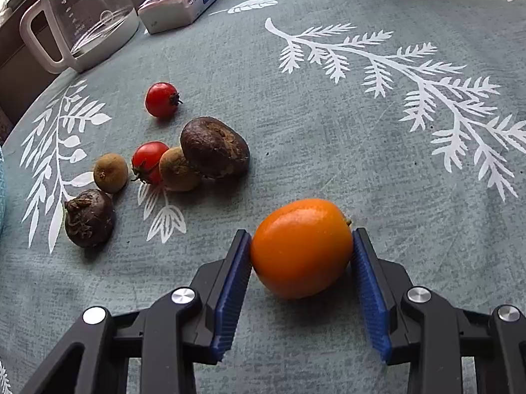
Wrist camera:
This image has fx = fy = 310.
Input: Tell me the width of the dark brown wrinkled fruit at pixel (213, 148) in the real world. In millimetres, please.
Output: 41
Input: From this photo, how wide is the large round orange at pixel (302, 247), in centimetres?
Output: 4
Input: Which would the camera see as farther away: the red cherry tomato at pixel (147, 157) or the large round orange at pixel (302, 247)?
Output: red cherry tomato
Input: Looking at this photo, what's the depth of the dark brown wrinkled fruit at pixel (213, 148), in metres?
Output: 0.15
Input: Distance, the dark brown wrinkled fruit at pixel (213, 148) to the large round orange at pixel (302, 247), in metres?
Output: 0.07
